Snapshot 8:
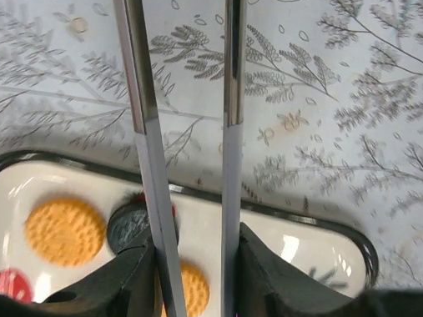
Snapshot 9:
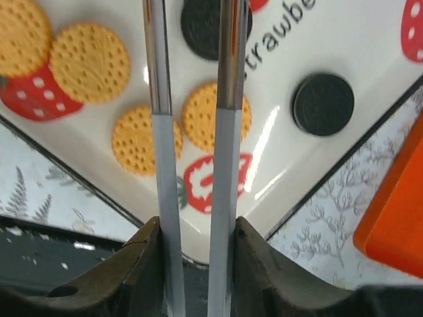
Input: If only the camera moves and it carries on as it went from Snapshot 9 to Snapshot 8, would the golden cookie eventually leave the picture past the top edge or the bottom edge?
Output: The bottom edge
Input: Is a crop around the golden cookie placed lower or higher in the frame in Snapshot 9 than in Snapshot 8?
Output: Higher
